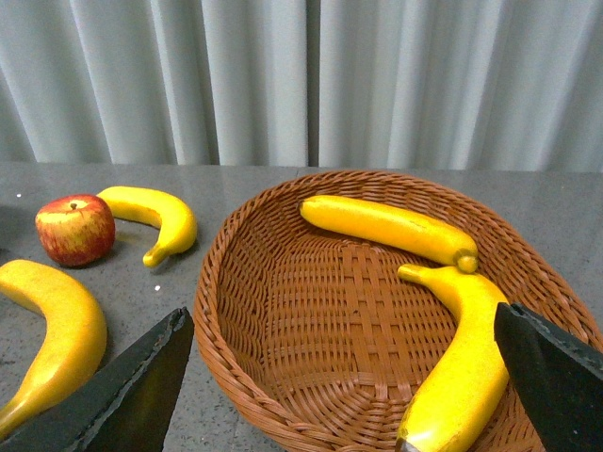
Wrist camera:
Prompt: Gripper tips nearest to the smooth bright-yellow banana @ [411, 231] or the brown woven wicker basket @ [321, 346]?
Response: the brown woven wicker basket

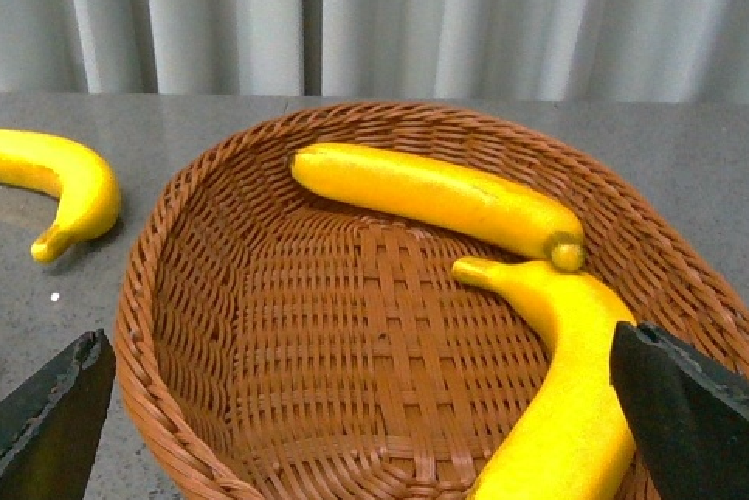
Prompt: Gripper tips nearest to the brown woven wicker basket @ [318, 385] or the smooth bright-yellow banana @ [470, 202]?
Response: the brown woven wicker basket

